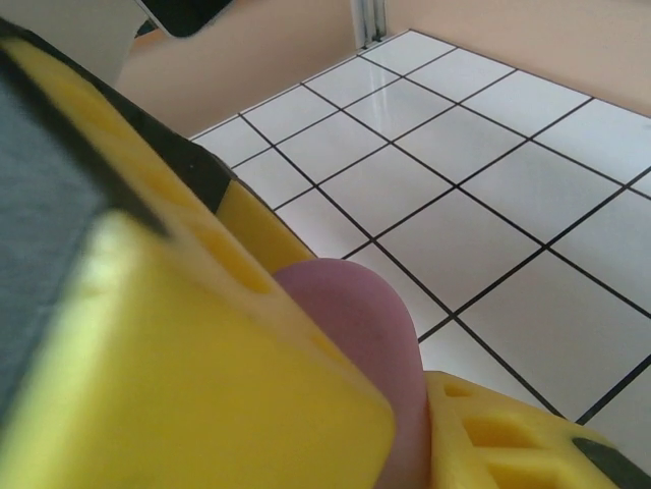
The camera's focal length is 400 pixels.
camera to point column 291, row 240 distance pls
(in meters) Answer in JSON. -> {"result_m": 0.109}
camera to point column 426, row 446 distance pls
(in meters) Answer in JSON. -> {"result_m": 0.062}
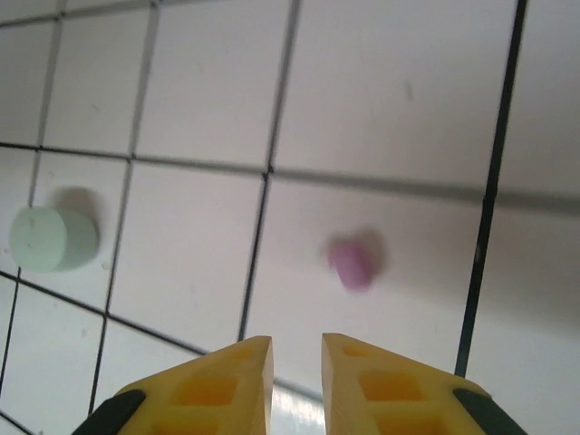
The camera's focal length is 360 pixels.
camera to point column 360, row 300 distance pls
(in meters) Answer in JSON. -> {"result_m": 0.157}
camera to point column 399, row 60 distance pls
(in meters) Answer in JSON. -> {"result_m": 0.157}
